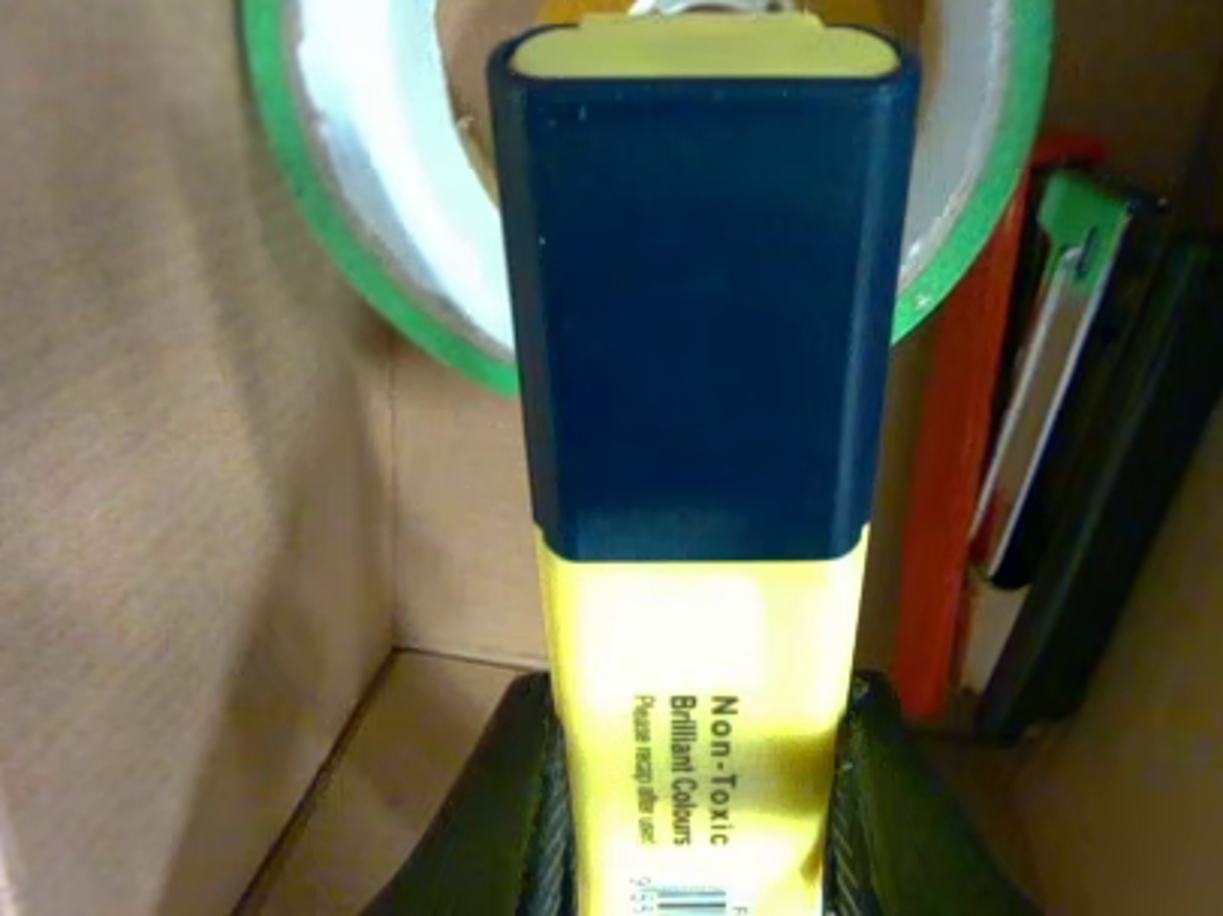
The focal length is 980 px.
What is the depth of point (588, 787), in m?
0.082
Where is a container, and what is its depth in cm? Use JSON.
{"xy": [19, 438], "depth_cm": 9.2}
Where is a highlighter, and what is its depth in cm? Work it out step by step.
Location: (703, 284)
Edge pixels: (528, 464), (875, 464)
Span in pixels = 875 - 528 = 347 px
Actual span ≈ 2.4 cm
Distance = focal length * actual span / span in pixels = 980 * 2.4 / 347 = 6.8 cm
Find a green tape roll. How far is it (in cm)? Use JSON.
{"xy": [362, 134], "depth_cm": 12.3}
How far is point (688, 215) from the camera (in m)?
0.060
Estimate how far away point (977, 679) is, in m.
0.172
